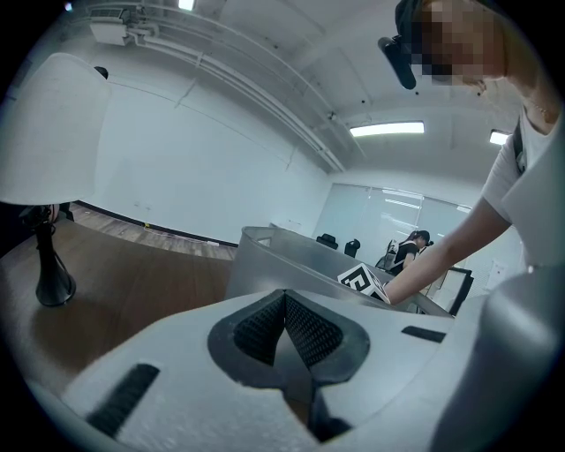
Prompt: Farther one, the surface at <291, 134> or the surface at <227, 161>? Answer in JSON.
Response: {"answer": "surface at <291, 134>"}

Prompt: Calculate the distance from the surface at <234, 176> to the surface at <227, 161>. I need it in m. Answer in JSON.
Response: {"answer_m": 0.30}

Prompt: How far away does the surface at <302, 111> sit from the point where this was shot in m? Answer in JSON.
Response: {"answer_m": 2.37}

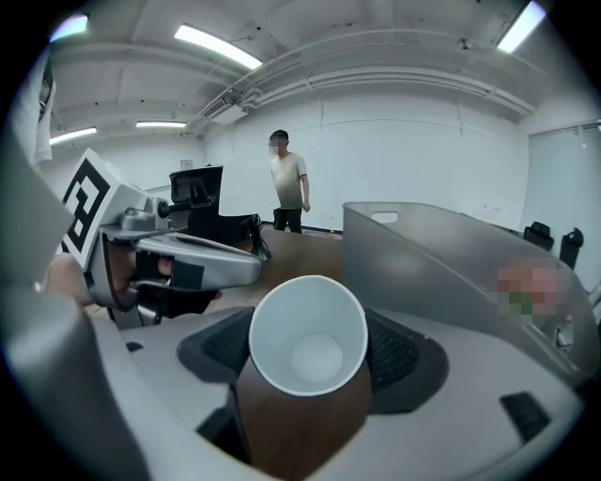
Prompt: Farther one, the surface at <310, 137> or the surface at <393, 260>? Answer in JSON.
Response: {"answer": "surface at <310, 137>"}

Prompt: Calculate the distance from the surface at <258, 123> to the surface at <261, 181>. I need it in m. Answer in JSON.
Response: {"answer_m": 3.58}

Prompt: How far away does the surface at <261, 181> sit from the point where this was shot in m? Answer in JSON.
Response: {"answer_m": 0.38}

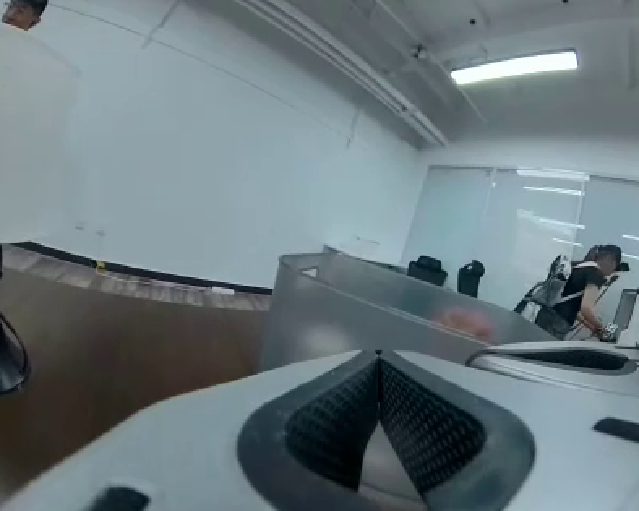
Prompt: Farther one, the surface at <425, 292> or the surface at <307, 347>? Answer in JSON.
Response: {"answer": "surface at <425, 292>"}

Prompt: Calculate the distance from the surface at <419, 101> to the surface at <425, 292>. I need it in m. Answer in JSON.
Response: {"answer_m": 3.53}

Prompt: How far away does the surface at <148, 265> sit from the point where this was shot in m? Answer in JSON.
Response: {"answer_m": 2.22}

